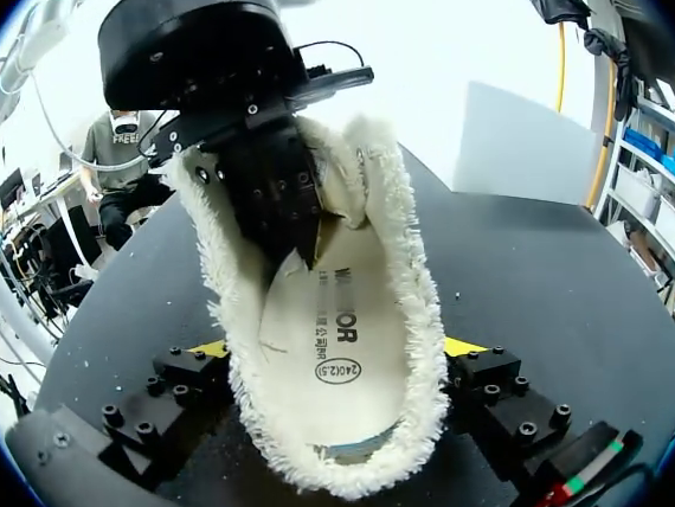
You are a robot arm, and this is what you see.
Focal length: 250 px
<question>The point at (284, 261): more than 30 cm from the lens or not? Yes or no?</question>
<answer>no</answer>
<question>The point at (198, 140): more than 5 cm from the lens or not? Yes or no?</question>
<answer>yes</answer>
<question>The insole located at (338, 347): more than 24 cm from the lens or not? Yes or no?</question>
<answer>no</answer>
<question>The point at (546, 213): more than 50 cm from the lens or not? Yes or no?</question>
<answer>no</answer>
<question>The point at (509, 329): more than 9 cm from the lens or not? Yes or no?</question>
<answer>yes</answer>
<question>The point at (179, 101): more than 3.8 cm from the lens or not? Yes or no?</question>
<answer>yes</answer>
